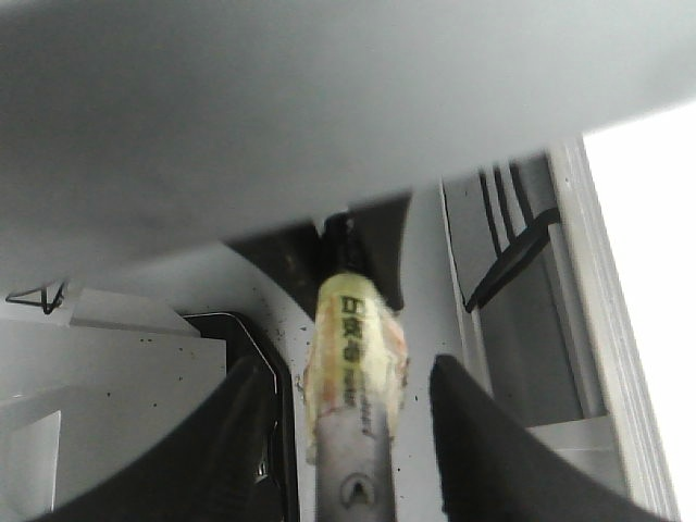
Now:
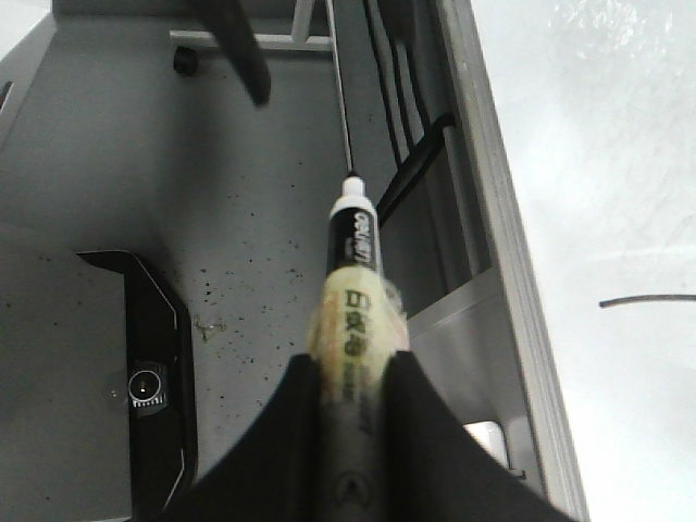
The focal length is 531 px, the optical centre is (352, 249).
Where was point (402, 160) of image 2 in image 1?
[503, 249]
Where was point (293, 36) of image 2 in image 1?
hidden
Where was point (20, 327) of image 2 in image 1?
[118, 415]
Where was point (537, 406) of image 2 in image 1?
out of view
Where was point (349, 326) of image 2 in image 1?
moved
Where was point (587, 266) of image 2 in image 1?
out of view
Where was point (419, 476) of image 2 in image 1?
on the gripper
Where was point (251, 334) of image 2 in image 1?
hidden
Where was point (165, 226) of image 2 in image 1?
[269, 283]
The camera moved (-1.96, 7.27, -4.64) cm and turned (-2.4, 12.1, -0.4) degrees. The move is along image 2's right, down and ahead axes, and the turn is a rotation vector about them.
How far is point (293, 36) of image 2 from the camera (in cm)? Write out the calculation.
In image 1: hidden, so can't triangulate
Depth by eye ≈ 125.7 cm
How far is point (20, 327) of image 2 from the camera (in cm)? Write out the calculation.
In image 1: (118, 415)
Lens distortion: small
With the camera's turn undone = (118, 415) rotated by (2.4, -12.1, 0.4) degrees = (-29, 408)
Disparity in y = 408 − 327 = 81 px
Pixels from centre = 408 − 249 = 159 px
Depth = (focal length × move down − pixels from centre × move ahead) ÷ disparity = (531 × 7.27 − 159 × (-4.64)) ÷ 81 = (3860.37 − (-737.76)) ÷ 81 = 4598.13 ÷ 81 = 56.8 cm
